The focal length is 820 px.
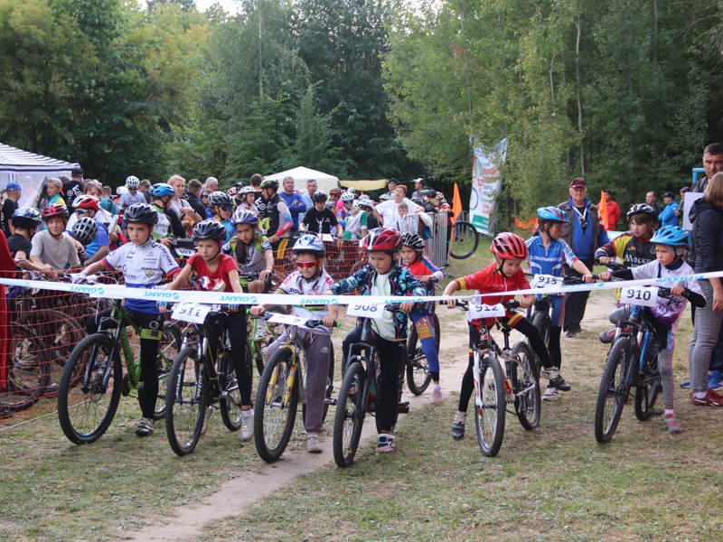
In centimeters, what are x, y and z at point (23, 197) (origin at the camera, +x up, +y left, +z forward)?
(161, 740, 1814)

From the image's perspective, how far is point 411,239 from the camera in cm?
783

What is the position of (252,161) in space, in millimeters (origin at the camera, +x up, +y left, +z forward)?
(5399, 5351, 40465)

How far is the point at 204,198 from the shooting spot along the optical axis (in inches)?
657

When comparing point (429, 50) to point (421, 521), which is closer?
point (421, 521)

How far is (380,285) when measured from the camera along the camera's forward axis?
6.88 m

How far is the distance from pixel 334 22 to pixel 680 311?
42536 mm

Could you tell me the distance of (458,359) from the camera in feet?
35.8

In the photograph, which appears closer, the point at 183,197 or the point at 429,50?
the point at 183,197

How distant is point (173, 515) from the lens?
213 inches

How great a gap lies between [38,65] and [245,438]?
2664 cm

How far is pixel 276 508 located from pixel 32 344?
4.00 metres

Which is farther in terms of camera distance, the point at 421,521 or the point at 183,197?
the point at 183,197

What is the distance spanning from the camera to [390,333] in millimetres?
6625

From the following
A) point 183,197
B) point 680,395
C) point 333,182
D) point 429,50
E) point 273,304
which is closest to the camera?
point 273,304

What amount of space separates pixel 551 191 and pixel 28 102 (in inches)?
744

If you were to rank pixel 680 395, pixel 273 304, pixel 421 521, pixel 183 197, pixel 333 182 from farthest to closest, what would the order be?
pixel 333 182 > pixel 183 197 > pixel 680 395 > pixel 273 304 > pixel 421 521

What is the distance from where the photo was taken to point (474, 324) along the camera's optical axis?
6736mm

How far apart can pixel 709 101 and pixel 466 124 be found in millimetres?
10238

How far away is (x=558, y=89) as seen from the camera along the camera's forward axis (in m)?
29.0

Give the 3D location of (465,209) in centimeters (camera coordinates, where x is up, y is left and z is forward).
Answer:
(338, -570, 4470)

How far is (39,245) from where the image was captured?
29.4ft

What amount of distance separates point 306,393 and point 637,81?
2470 centimetres
